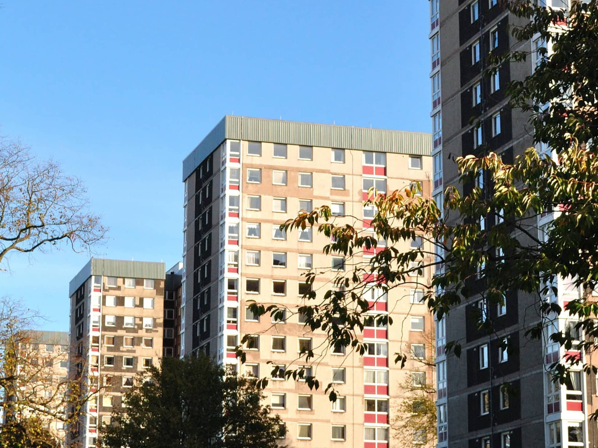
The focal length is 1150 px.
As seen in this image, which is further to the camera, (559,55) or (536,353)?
(536,353)

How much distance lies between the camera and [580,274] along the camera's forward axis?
54.9ft

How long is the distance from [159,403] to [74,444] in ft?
102

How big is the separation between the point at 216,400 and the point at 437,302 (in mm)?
46594

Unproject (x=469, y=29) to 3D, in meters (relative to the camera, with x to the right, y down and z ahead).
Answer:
(10.50, -12.04, 71.18)

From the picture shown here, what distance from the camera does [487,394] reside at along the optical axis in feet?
215

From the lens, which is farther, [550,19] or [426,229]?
[550,19]

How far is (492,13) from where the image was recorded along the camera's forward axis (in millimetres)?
68022

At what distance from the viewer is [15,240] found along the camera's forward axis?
97.9 feet

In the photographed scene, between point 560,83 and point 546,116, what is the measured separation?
0.67 m

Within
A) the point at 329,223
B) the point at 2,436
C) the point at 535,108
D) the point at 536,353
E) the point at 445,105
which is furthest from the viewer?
the point at 445,105

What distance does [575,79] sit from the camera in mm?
21638

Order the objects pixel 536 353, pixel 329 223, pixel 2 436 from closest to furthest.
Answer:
pixel 329 223
pixel 2 436
pixel 536 353

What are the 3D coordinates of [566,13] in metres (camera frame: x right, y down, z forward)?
(6.90, -5.45, 29.95)

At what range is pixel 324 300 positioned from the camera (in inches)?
761

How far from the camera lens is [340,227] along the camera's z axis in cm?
1799

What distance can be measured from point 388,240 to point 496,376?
4652cm

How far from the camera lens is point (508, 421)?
2486 inches

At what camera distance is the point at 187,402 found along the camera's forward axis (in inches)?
2503

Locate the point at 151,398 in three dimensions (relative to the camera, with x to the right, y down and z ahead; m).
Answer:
(-8.18, 9.66, 63.45)

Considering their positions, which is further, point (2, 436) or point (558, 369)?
point (2, 436)

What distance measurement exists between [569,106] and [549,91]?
2.45 meters

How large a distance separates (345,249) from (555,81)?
21.8ft
